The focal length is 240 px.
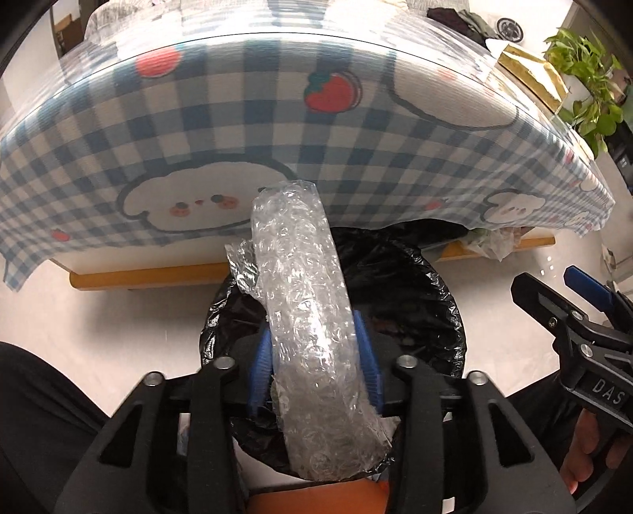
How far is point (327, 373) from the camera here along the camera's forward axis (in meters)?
0.086

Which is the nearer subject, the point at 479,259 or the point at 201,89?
the point at 201,89

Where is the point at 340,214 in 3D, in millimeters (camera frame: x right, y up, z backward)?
(22, 38, -198)

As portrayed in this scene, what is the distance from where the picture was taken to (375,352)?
0.282 ft

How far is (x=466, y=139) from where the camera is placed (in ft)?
0.397

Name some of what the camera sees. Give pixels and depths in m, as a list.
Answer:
- bubble wrap roll [309, 308]: 0.099 m

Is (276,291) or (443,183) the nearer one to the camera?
(276,291)

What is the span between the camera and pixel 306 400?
0.270 feet

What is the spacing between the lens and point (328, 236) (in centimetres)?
11.9

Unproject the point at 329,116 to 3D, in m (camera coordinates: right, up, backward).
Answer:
(0.008, 0.070, -0.104)

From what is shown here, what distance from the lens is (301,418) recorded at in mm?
80

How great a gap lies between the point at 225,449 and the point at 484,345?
713mm

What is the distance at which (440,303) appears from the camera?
0.852 ft

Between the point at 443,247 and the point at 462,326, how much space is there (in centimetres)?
17.5

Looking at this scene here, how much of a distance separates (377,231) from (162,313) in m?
0.459

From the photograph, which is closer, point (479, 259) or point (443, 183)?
point (443, 183)

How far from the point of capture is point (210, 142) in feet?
0.346

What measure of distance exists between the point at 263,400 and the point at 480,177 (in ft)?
0.719
